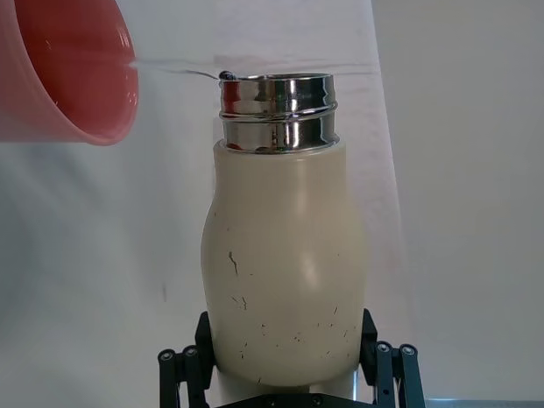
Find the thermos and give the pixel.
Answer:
(286,256)

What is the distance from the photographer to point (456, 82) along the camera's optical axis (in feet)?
2.152

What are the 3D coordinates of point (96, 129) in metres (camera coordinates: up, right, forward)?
(0.030, -0.070, 0.138)

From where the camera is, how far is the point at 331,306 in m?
0.129

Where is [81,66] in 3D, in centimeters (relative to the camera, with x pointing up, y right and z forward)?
(6.1, -8.4, 15.1)

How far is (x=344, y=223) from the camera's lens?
0.127 metres

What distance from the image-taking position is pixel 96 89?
0.494 ft

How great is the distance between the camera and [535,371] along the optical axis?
64.4 cm

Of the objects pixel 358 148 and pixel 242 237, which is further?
pixel 358 148

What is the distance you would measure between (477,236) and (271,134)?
67.9cm

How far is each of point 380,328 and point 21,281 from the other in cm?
47.3

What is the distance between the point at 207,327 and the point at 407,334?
17.59 inches

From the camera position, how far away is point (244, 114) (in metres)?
0.113

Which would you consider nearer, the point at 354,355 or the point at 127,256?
the point at 354,355

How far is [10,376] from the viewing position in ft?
0.564

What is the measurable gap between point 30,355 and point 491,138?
746 mm

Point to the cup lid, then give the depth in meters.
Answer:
(63, 69), 0.153 meters

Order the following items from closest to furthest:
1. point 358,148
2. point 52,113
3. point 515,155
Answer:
point 52,113 → point 358,148 → point 515,155

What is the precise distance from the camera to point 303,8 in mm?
695
